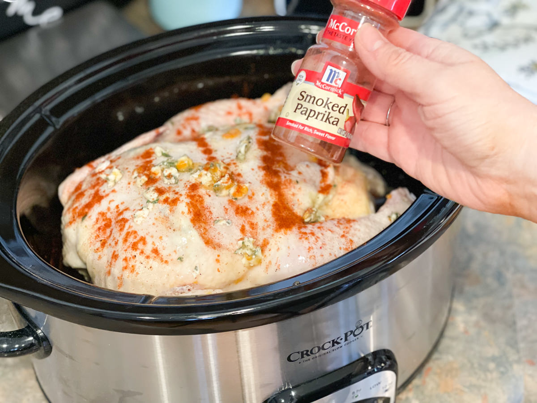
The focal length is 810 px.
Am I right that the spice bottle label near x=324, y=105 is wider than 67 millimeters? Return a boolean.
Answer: False
